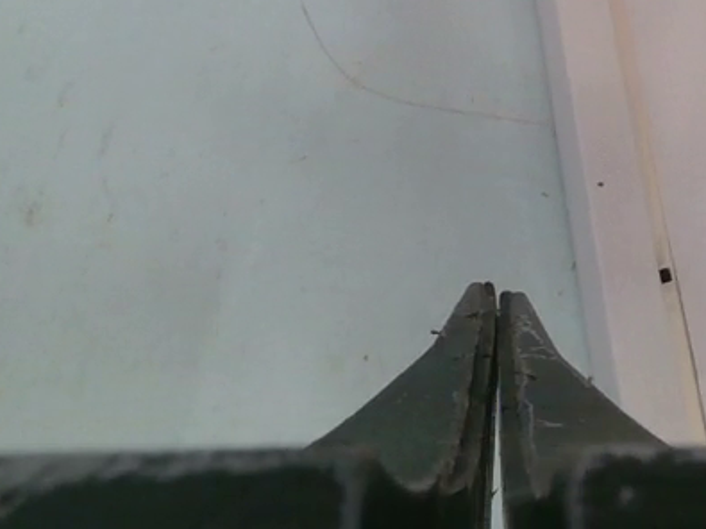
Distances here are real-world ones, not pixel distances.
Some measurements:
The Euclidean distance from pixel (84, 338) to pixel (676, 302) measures 17.6 centimetres.
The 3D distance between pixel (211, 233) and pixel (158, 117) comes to 4.4 centimetres.
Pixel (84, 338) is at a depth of 24.3 centimetres.
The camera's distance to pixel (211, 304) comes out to 24.4 centimetres.
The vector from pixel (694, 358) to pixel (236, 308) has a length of 13.9 centimetres.
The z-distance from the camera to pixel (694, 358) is 21.9 centimetres.
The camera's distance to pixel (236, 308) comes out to 24.3 centimetres.
